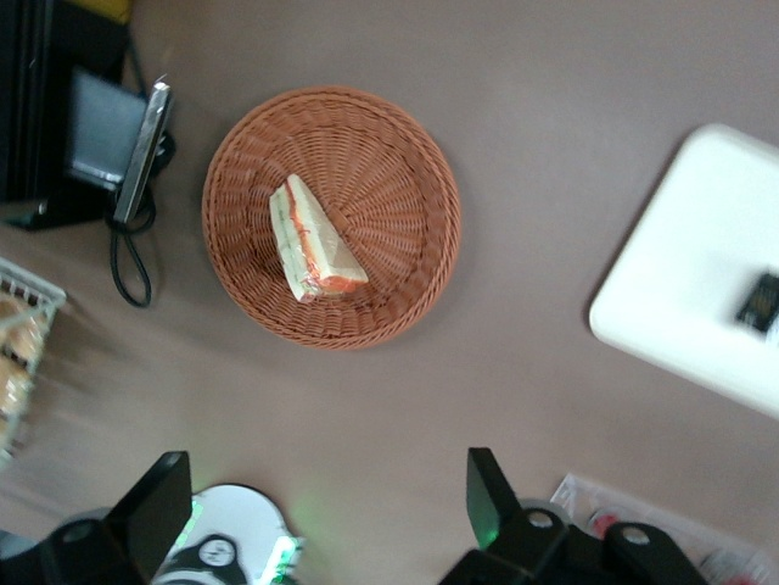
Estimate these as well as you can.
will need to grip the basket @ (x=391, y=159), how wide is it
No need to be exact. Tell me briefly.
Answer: The basket @ (x=391, y=159) has a width of 0.30 meters.
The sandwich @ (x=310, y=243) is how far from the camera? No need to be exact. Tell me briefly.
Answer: The distance from the camera to the sandwich @ (x=310, y=243) is 0.50 meters.
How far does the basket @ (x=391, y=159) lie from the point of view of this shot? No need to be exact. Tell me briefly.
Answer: In camera coordinates, the basket @ (x=391, y=159) has a depth of 0.55 meters.
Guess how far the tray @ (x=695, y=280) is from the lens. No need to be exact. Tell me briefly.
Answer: The camera sees the tray @ (x=695, y=280) at a depth of 0.56 meters.
